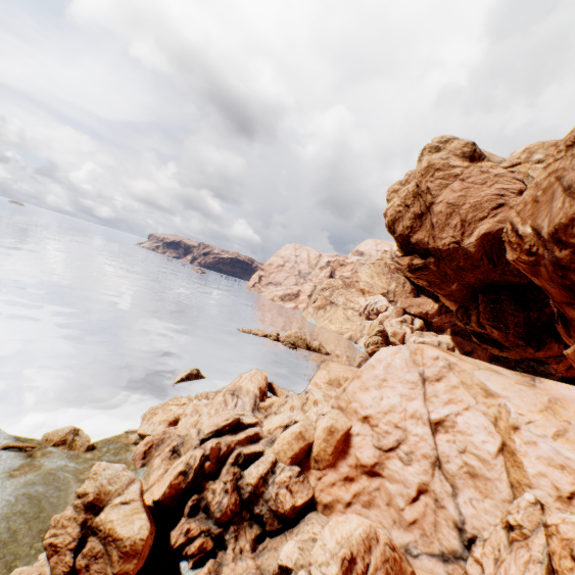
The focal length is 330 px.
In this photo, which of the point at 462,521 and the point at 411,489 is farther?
the point at 411,489

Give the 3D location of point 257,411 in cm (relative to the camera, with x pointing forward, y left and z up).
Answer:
(1808, 159, -668)

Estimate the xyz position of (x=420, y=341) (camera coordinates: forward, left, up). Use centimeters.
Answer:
(7048, -2868, -1161)

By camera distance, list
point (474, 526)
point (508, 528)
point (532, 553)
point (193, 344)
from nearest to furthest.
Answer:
1. point (532, 553)
2. point (508, 528)
3. point (474, 526)
4. point (193, 344)

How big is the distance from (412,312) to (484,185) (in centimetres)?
4502

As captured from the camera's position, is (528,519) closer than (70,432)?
Yes

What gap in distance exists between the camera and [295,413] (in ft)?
54.0

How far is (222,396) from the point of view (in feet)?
60.3

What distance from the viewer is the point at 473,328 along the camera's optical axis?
149 feet

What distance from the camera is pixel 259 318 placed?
79.3 meters

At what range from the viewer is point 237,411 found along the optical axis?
1770cm

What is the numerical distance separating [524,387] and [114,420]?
891 inches

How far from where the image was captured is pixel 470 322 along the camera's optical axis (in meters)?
45.7

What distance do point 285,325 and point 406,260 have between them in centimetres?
4085

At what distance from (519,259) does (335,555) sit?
461 inches

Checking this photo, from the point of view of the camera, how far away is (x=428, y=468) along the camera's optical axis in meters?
12.5

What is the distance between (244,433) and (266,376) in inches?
208

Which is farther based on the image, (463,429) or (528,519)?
(463,429)

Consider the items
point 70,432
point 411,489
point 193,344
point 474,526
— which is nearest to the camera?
point 474,526

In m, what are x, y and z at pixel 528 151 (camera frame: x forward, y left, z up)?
(43.55, -33.20, 18.72)

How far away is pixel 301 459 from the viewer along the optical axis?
1454 cm

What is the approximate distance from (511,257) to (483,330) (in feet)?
114

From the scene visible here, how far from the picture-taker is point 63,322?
36.7 m
